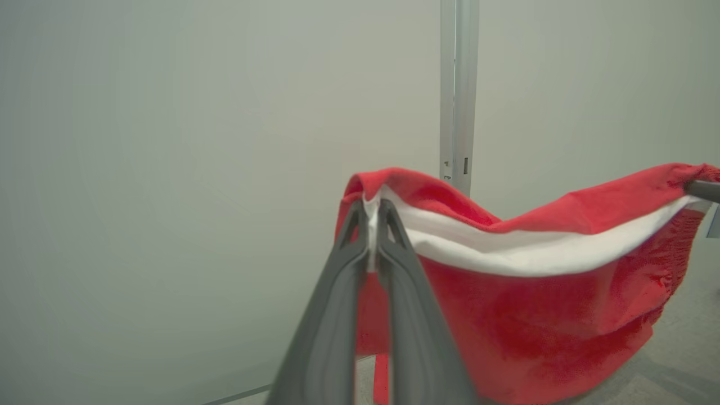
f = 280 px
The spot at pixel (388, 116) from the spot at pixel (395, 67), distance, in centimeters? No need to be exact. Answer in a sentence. The spot at pixel (395, 67) lies at a distance from the spot at pixel (388, 116) of about 8 centimeters.
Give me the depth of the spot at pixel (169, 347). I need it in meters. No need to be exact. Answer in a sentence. The spot at pixel (169, 347) lies at roughly 0.48 meters from the camera.
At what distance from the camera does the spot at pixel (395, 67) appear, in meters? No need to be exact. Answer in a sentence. From the viewpoint of this photo, the spot at pixel (395, 67) is 0.45 meters away.
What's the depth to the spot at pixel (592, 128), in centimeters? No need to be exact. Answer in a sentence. From the viewpoint of this photo, the spot at pixel (592, 128) is 60 centimeters away.
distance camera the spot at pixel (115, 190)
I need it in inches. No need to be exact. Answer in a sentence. The range from the camera to the spot at pixel (115, 190) is 15 inches.
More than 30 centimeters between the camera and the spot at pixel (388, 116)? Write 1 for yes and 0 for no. 1
